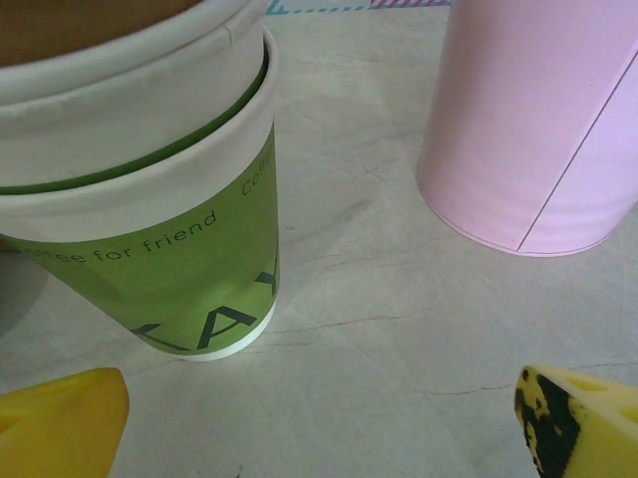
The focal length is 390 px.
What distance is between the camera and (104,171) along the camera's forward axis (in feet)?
0.224

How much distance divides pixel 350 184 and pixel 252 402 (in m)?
0.125

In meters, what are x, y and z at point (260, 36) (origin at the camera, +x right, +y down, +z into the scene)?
(-0.011, -0.042, 0.081)

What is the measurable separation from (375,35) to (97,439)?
34.5 cm

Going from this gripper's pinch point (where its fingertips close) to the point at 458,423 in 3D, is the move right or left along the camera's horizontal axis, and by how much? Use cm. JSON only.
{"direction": "right", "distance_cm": 5.1}

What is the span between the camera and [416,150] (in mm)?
236

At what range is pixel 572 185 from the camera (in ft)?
0.489

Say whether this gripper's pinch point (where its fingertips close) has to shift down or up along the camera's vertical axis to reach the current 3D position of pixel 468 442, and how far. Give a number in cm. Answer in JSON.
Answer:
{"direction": "down", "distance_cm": 3.7}

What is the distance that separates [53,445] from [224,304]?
0.199 ft

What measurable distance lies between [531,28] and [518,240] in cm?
9.3

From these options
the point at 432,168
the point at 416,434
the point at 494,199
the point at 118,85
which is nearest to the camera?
the point at 118,85

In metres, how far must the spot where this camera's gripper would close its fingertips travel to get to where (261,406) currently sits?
0.067

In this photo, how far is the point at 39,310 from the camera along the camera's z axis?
0.181 meters

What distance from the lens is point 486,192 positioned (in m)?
0.170

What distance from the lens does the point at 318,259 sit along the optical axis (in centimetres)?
19.0

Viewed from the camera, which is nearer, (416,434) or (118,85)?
(118,85)

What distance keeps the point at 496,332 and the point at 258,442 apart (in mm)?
105

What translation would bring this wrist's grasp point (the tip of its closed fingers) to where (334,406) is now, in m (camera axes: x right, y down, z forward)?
(0.006, 0.028, 0.055)

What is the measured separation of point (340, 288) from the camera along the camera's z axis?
7.08 inches

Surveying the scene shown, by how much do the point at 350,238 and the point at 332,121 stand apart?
9.8 cm

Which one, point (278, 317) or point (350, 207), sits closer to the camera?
point (278, 317)

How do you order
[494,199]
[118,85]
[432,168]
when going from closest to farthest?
[118,85] → [494,199] → [432,168]

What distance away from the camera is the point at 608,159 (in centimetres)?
13.8

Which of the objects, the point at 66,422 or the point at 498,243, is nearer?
the point at 66,422

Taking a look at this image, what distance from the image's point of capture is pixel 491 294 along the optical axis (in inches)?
6.84

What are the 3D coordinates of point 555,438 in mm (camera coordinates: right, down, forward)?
(49, 40, 79)

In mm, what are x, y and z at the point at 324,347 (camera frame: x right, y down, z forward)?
(4, 44, 163)
